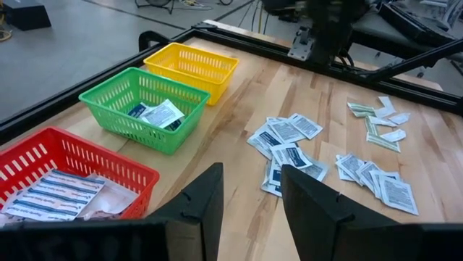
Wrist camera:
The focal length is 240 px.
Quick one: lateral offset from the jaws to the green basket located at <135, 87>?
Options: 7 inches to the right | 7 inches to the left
7 inches to the left
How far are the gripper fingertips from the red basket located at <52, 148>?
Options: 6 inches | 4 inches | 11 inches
11 inches
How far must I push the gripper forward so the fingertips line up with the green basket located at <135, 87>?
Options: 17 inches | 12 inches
12 inches
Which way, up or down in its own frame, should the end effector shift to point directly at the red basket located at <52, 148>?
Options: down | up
down
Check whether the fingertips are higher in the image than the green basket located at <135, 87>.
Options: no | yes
no
